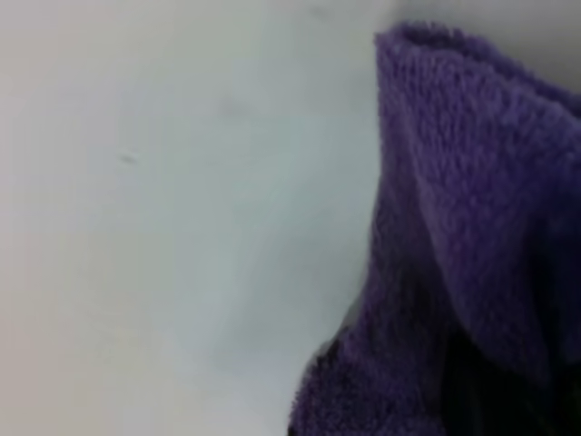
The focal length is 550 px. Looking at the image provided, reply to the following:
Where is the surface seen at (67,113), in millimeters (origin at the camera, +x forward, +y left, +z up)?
(133, 52, 26)

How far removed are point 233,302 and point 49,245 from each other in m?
0.05

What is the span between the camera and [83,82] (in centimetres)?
13.0

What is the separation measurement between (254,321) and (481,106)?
72 millimetres

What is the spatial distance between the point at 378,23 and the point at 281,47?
0.02m

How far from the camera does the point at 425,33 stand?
0.370ft

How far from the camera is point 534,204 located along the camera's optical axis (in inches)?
4.12

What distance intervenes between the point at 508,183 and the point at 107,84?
9.0 cm

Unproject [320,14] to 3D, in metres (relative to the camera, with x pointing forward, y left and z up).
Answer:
(0.118, -0.007, 0.044)

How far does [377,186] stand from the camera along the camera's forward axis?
0.395 feet

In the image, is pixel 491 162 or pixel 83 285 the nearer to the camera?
pixel 491 162

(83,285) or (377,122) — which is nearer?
(377,122)

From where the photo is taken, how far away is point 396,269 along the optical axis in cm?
12.0

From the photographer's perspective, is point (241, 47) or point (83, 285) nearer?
point (241, 47)

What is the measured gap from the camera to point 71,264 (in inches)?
5.61

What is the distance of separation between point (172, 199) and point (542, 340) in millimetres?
86

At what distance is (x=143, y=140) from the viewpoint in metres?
0.13

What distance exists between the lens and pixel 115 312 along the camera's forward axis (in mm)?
144

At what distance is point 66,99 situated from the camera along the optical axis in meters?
0.13

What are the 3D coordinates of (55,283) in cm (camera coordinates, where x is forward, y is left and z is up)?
(14.5, 6.0, -1.6)

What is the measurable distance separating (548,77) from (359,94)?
3.7 centimetres
